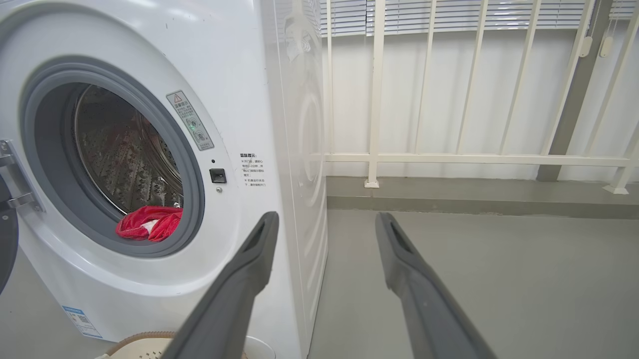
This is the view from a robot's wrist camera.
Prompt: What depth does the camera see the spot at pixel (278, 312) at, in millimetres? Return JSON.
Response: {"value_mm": 446}

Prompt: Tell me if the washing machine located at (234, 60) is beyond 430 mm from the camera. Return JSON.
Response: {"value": false}

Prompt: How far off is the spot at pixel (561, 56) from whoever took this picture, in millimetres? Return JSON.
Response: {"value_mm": 997}

